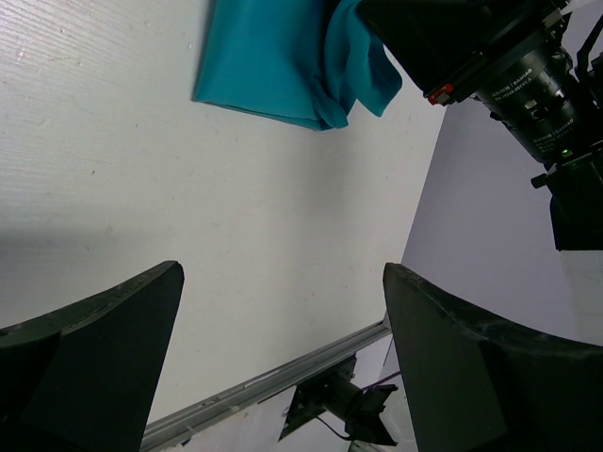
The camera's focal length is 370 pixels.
estimated depth of the spot at (521, 269) - 736 millimetres
camera proximity the spot at (232, 323) vs the spot at (355, 22) - The spot at (355, 22)
the spot at (114, 326) range from camera - 97 millimetres
the spot at (494, 395) camera range - 67 millimetres
